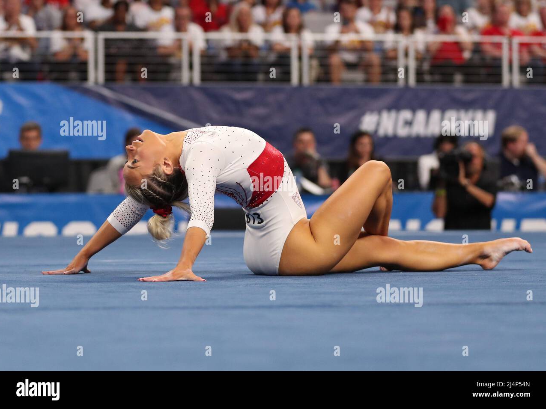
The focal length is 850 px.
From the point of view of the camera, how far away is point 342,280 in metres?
4.64

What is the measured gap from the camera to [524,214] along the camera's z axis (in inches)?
411

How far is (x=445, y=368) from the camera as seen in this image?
2340mm

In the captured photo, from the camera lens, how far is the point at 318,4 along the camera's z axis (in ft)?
43.4

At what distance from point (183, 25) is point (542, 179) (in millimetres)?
5104

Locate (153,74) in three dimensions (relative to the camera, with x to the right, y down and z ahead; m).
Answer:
(-1.54, -1.68, 11.03)

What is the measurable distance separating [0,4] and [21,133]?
223cm

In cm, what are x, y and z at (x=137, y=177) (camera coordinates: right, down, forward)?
(-71, -14, 447)

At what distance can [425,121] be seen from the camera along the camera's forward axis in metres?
11.4

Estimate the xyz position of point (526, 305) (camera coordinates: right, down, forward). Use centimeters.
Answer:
(104, 42, 352)

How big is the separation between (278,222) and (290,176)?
0.30m

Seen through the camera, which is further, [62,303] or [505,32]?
[505,32]

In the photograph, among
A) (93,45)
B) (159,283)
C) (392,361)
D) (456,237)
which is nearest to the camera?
(392,361)

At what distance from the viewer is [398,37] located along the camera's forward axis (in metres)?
11.1

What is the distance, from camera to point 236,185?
457 centimetres

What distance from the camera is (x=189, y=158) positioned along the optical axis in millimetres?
4367

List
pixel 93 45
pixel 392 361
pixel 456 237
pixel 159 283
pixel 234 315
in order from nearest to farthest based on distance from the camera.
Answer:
1. pixel 392 361
2. pixel 234 315
3. pixel 159 283
4. pixel 456 237
5. pixel 93 45

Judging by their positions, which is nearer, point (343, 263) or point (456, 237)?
point (343, 263)

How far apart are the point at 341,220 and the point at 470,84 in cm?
797

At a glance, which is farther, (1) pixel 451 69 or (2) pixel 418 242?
(1) pixel 451 69

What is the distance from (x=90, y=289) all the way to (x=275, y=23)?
840cm

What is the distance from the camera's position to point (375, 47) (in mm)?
11757

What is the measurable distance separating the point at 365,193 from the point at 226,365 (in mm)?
2384
